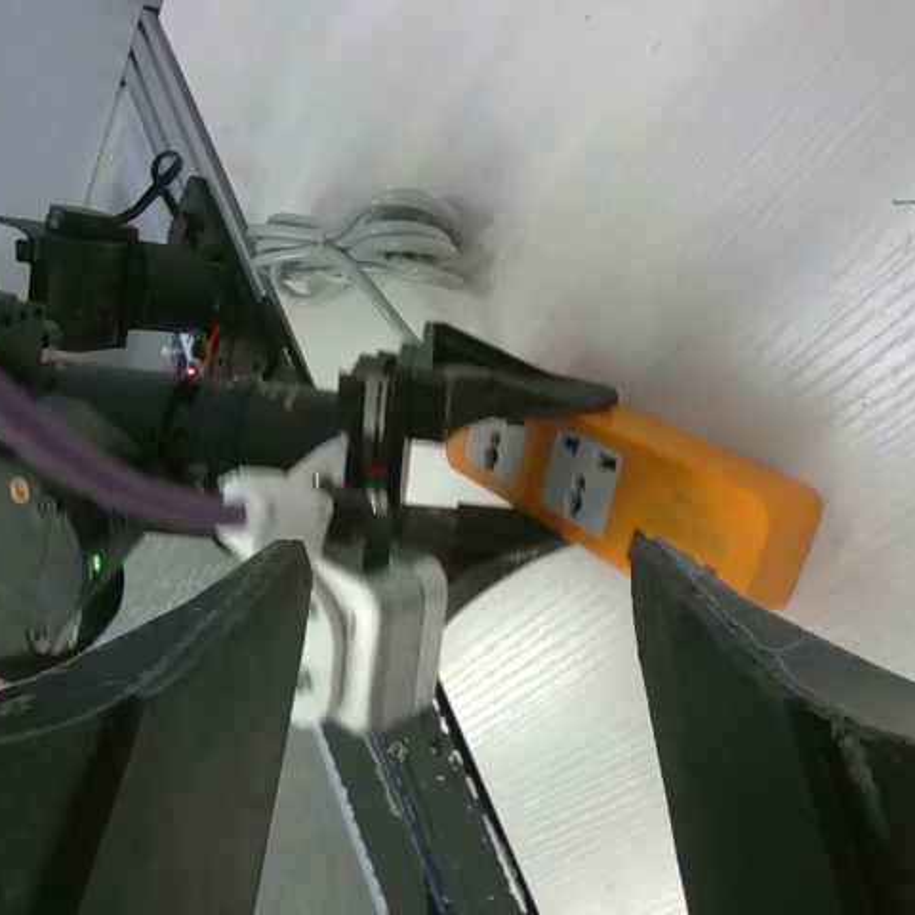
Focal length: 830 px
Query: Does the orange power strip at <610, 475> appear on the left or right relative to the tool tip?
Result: Right, as far as I can tell.
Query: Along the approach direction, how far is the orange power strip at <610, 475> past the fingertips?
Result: That'd be 107 mm.
